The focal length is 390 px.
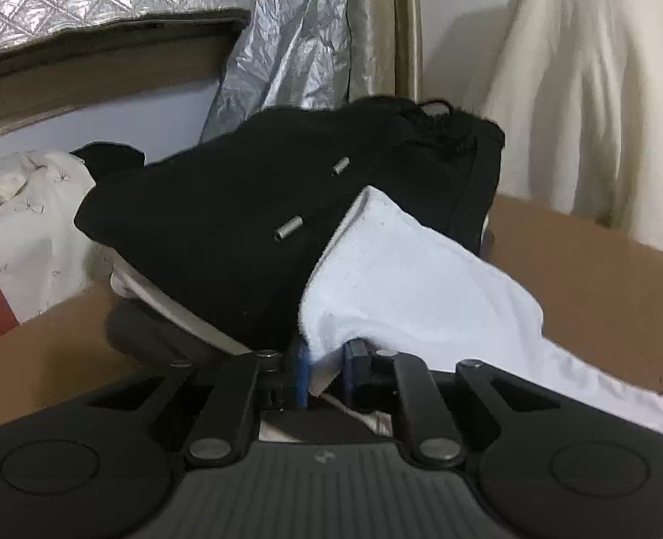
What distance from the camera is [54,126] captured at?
1.967ft

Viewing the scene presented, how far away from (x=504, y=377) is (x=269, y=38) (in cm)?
98.0

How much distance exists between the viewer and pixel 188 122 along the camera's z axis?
859 millimetres

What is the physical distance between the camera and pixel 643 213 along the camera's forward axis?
1.897 ft

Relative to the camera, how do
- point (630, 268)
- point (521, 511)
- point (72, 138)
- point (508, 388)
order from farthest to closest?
point (72, 138)
point (630, 268)
point (508, 388)
point (521, 511)

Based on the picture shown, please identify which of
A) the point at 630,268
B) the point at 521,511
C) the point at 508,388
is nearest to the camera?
the point at 521,511

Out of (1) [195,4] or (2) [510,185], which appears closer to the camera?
(1) [195,4]

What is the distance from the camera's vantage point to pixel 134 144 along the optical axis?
0.77m

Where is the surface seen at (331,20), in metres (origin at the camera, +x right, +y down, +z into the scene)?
(0.003, -0.634, 0.856)

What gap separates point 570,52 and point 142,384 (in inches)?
34.70

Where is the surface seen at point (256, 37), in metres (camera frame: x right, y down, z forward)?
(-0.181, -0.570, 0.833)

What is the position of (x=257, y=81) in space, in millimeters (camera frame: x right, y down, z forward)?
(-180, -460, 874)

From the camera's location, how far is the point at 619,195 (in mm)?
621

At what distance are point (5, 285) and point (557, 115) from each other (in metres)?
1.00

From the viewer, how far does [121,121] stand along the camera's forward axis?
719 mm

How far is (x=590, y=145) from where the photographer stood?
64.6 centimetres

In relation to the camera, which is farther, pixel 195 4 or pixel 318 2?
pixel 318 2

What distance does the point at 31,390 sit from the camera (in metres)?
0.32

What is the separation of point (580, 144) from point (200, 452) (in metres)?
0.86

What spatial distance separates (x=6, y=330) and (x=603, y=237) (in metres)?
0.89

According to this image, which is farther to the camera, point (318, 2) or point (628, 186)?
point (318, 2)

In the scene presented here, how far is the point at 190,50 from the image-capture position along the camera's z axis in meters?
0.76

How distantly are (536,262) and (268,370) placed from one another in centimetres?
47.8
